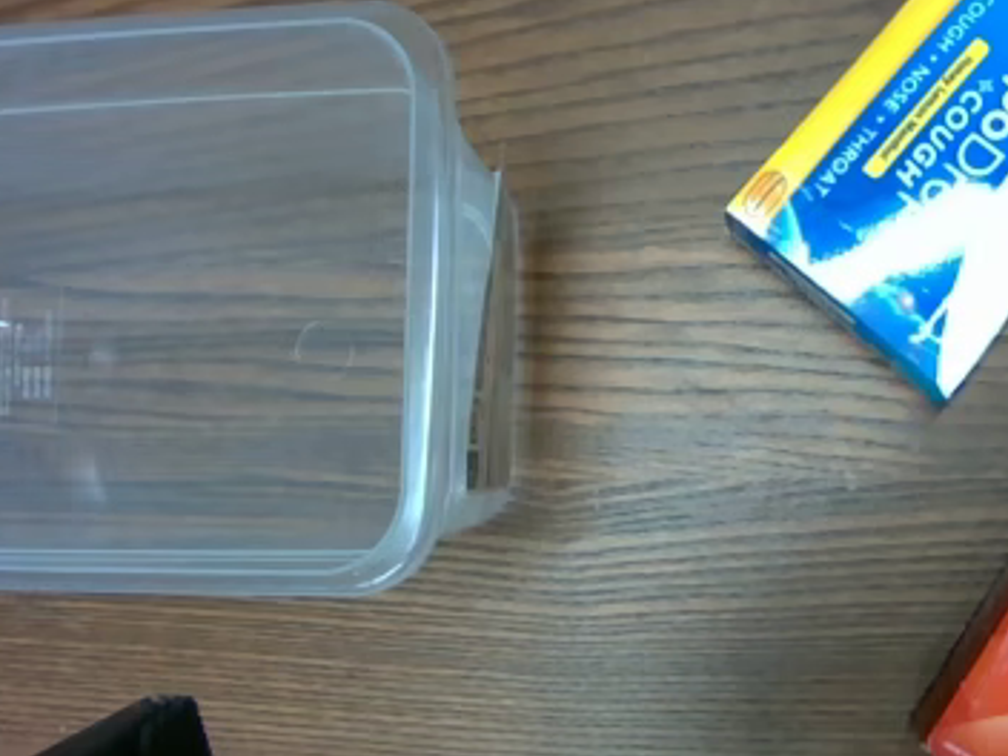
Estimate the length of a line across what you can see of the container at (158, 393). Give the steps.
Physical size ≈ 13.4 cm
Edges: (121, 21), (121, 591)
Apparent size = 591 - 21 = 570 px
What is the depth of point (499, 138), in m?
0.305
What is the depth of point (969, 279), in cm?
24.8
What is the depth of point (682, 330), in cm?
29.1
